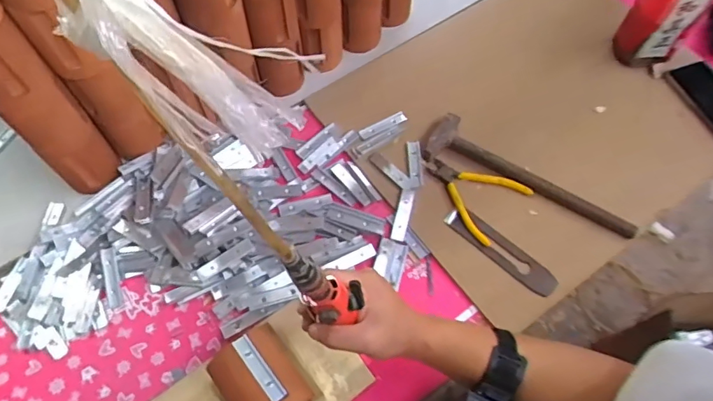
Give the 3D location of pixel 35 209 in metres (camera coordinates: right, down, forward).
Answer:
(-0.447, 0.013, 0.700)

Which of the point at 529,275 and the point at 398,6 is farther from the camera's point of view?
the point at 398,6

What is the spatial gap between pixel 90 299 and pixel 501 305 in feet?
1.742

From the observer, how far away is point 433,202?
0.705 m

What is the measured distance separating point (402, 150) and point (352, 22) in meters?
0.216

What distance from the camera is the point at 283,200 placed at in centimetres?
71.8

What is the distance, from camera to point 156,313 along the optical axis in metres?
0.653

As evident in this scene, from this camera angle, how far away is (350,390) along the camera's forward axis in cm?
60.3

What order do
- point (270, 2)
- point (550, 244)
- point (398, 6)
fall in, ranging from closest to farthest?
1. point (270, 2)
2. point (550, 244)
3. point (398, 6)

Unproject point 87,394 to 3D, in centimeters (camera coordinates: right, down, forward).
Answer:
(-32.5, 23.4, 60.6)

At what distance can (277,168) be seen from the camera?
29.18 inches

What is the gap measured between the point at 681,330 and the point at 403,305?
2.661 ft

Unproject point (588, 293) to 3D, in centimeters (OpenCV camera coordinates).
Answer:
(57.1, 22.9, 123.4)

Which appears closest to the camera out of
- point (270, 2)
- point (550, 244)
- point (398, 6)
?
point (270, 2)

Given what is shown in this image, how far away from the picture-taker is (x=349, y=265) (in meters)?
0.675

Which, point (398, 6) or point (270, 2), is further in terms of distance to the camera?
point (398, 6)

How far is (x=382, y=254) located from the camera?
0.683 m

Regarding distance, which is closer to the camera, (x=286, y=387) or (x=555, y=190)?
(x=286, y=387)

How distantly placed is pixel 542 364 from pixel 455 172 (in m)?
0.288

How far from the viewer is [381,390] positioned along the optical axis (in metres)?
0.605

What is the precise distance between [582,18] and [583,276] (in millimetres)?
390

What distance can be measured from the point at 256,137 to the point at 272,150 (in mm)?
33

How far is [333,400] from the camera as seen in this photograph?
0.596 metres
